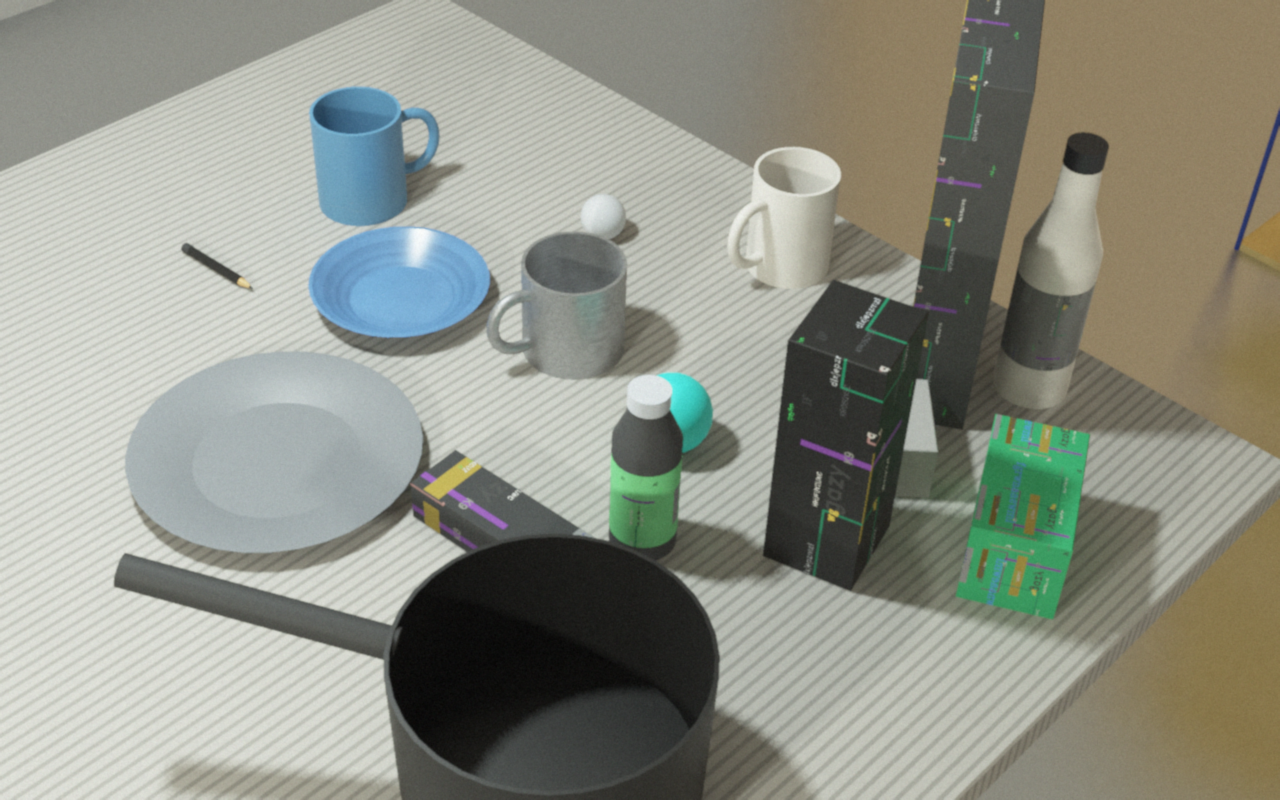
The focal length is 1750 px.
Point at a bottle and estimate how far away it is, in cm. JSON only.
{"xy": [646, 470], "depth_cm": 119.5}
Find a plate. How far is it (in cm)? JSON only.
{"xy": [273, 451], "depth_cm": 132.2}
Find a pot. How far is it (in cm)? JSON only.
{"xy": [517, 668], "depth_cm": 117.4}
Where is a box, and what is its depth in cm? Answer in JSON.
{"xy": [842, 431], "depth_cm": 115.2}
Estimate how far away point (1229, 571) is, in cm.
251.0
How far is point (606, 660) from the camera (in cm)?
118.0
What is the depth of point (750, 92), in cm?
342.7
